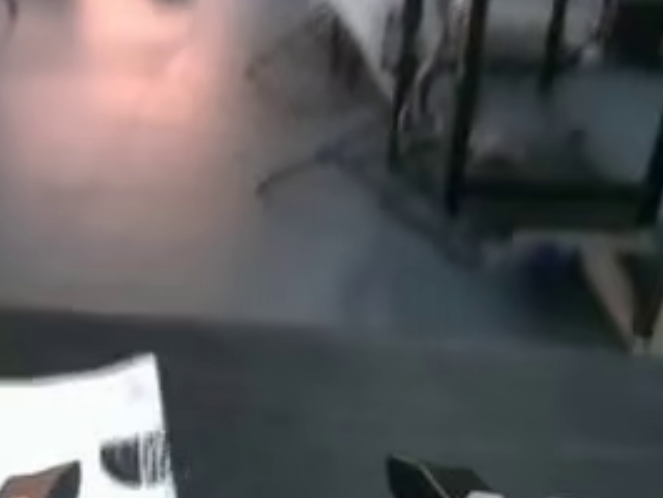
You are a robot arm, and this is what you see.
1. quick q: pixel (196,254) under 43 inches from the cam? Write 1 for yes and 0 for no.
0
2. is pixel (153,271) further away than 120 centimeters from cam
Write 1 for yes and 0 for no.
1
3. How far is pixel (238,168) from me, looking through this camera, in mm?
2467
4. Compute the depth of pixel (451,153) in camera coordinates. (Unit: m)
2.116
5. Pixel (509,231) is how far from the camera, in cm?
215.2
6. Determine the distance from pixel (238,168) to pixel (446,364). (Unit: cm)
213.6
